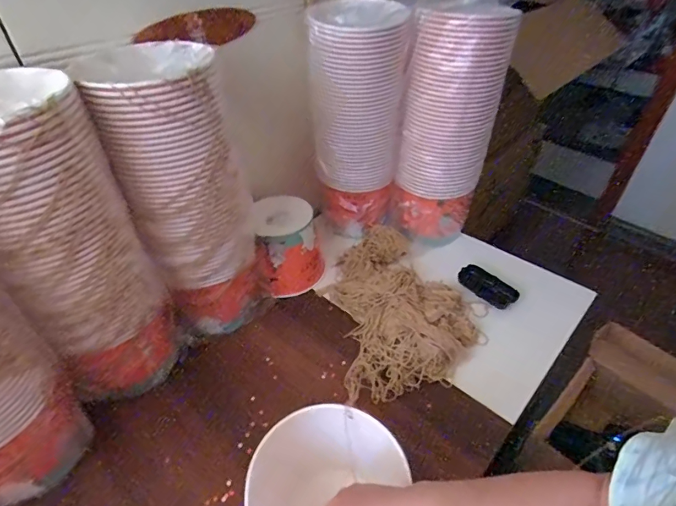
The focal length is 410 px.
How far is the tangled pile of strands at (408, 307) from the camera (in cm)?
72.5
